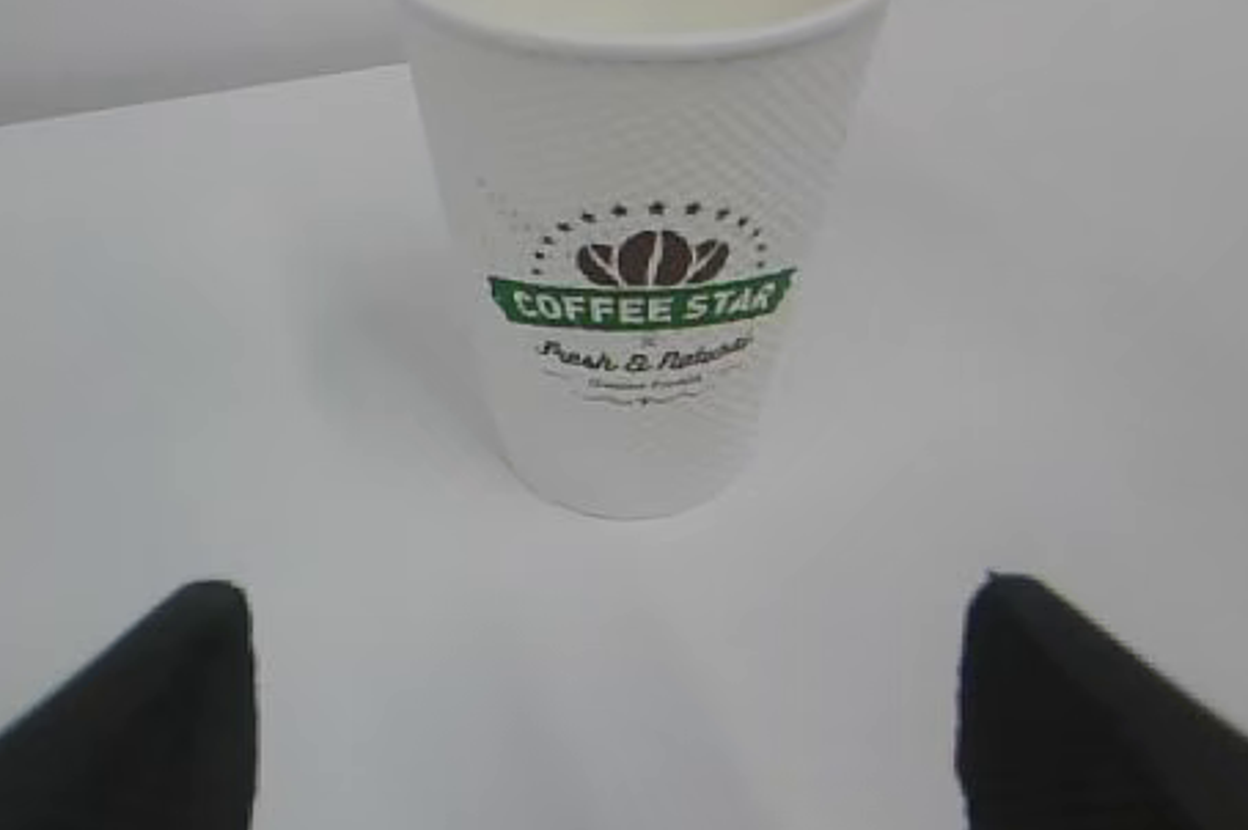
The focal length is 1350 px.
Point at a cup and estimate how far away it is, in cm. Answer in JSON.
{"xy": [647, 163], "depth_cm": 22.3}
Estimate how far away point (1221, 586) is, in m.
0.278
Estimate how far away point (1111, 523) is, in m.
0.292
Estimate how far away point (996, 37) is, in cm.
46.7
